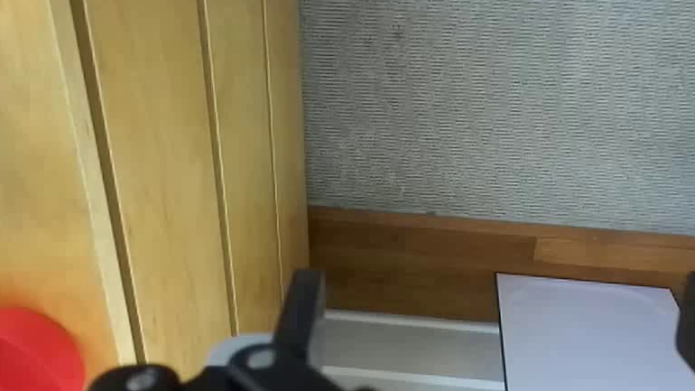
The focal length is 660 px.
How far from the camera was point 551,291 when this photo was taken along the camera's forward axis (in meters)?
1.266

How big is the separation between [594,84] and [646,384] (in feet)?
1.672

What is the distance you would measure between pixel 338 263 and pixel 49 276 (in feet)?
2.885

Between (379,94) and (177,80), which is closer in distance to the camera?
(177,80)

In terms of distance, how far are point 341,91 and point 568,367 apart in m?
0.615

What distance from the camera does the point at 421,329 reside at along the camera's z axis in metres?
1.329

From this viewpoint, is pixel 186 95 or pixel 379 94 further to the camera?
pixel 379 94

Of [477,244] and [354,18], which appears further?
[477,244]

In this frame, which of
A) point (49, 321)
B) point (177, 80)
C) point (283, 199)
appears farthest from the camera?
point (283, 199)

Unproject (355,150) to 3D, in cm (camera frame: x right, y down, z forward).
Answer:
(1.5, -8.4, 124.4)

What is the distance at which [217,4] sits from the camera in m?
0.705

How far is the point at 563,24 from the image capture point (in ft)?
3.629

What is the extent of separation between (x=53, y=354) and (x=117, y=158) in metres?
0.146

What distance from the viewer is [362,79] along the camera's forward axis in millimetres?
1189

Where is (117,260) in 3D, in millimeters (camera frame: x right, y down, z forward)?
(-170, 49, 497)

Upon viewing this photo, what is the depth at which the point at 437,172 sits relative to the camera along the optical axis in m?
1.244

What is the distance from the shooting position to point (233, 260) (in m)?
0.797

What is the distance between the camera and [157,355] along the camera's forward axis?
0.577 metres

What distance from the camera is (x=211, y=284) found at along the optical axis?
28.55 inches

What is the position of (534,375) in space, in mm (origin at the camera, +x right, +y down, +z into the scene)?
(303, 291, 1051)

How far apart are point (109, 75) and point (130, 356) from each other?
21.6 centimetres

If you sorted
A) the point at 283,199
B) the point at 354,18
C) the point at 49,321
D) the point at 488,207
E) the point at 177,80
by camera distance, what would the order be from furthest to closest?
the point at 488,207
the point at 354,18
the point at 283,199
the point at 177,80
the point at 49,321

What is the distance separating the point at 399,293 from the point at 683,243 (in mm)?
557
